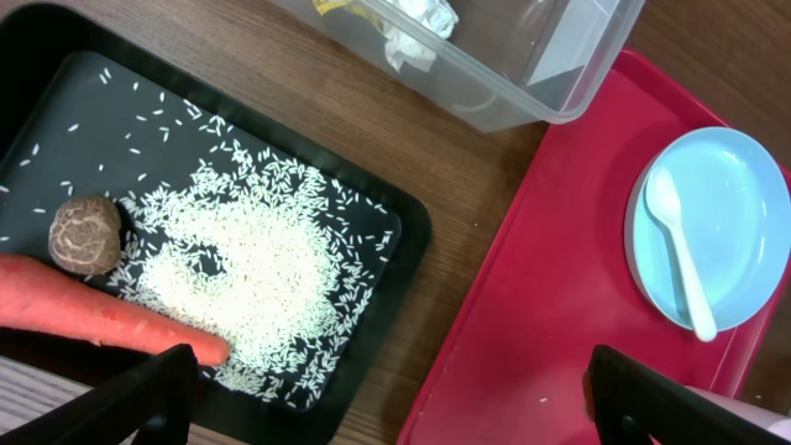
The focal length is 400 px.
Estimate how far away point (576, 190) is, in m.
0.346
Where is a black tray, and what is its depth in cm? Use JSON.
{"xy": [256, 422], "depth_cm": 27.8}
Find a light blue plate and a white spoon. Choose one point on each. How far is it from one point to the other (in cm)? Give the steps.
Light blue plate: at (732, 187), depth ≈ 38.5 cm
White spoon: at (663, 199), depth ≈ 35.8 cm
Gap across the image ≈ 8.7 cm
Depth gap = 38.5 − 35.8 = 2.7 cm
Distance = √(gap across the image² + depth gap²) = √(8.7² + 2.7²) = 9.1 cm
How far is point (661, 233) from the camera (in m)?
0.366
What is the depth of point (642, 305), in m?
0.367
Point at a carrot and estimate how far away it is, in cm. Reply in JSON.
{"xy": [51, 304], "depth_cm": 22.6}
